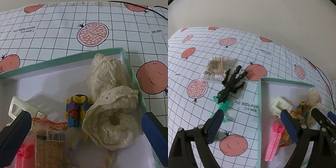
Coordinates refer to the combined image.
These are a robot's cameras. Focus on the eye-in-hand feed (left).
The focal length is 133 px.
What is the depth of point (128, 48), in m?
0.24
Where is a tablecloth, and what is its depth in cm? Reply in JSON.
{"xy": [51, 29], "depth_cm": 28.4}
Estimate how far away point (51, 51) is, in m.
0.25
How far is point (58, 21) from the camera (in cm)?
29.6
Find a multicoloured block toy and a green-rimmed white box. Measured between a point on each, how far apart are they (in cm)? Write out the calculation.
Multicoloured block toy: pixel (76, 111), depth ≈ 16.4 cm
Green-rimmed white box: pixel (1, 75), depth ≈ 20.1 cm
Gap across the image ≈ 14.4 cm
Depth gap = 20.1 - 16.4 = 3.7 cm
Total distance = √(gap across the image² + depth gap²) = √(14.4² + 3.7²) = 14.9 cm
